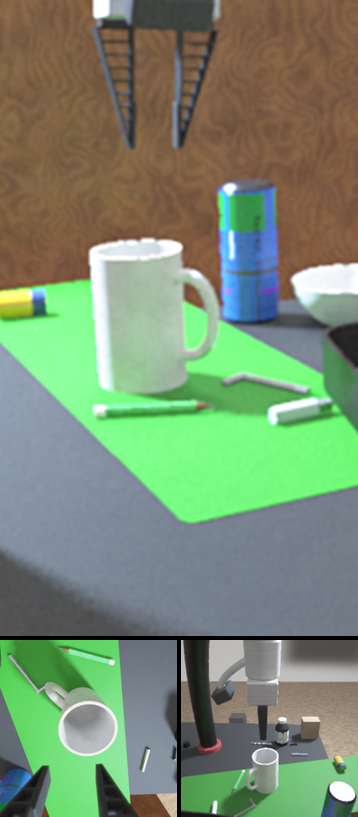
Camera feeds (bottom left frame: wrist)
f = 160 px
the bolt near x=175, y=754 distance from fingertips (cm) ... 31.2
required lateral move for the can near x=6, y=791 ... left
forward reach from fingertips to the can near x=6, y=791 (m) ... 0.111
